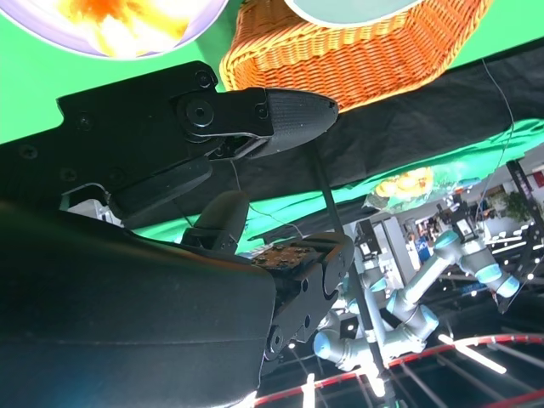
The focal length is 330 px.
What distance separates pixel [297, 73] from the camera?

Approximately 45.9 cm.

Distance of pixel [264, 70] from the lens?

45.1 cm from the camera.

For this photo, is pixel [33, 125] or pixel [433, 196] closer to the camera?

Pixel [33, 125] is closest.

